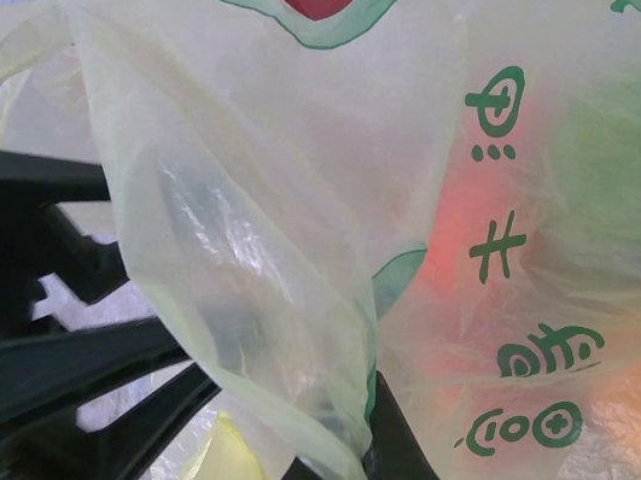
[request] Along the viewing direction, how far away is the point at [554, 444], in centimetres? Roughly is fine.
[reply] 19 centimetres
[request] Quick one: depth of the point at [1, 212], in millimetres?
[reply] 156 millimetres
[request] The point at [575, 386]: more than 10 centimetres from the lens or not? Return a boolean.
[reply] true
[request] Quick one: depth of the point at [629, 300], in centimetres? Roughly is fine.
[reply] 19 centimetres
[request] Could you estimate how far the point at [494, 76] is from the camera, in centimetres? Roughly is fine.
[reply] 23 centimetres
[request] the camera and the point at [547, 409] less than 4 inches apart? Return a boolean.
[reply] false
